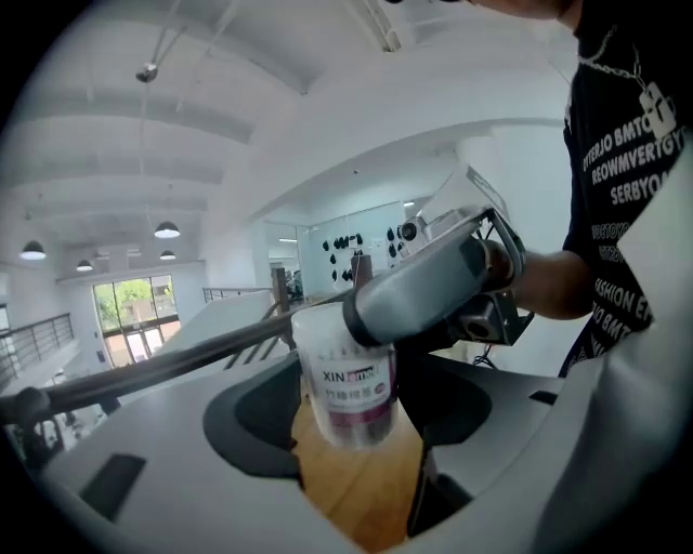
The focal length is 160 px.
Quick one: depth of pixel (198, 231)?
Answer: Its depth is about 4.49 meters.
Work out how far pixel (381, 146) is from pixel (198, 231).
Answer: ~6.54 meters
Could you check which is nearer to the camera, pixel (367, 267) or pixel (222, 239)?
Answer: Pixel (367, 267), it seems.
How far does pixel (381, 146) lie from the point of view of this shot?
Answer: Roughly 1.12 meters from the viewpoint.
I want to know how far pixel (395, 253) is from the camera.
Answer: Somewhere near 3.20 meters.
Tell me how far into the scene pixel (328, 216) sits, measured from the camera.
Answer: I'd estimate 3.91 meters.
